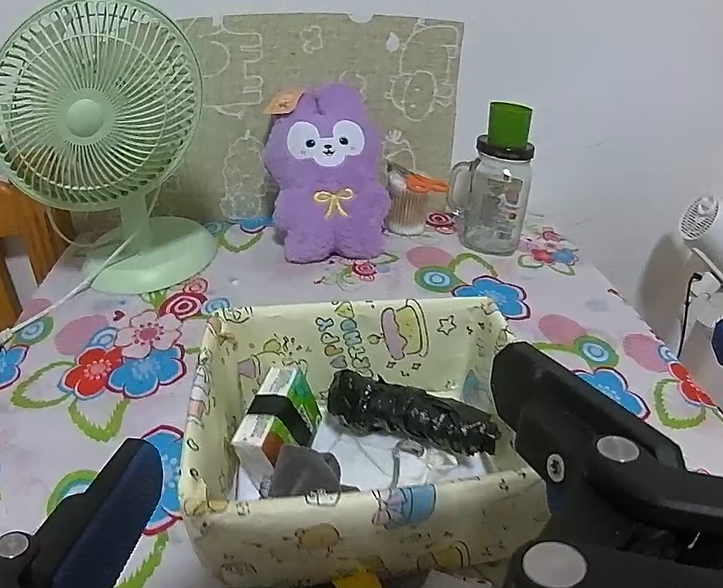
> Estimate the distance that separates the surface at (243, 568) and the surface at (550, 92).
692mm
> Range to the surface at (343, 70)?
Maybe 583mm.
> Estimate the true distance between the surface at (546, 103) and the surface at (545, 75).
Looks like 43mm.
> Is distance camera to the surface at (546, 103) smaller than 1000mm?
yes
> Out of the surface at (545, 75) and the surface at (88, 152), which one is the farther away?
Probably the surface at (545, 75).
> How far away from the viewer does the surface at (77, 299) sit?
I'd estimate 484mm.
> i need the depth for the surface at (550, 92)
The camera is 634mm from the surface at (550, 92).
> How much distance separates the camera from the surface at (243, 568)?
Maybe 213mm.
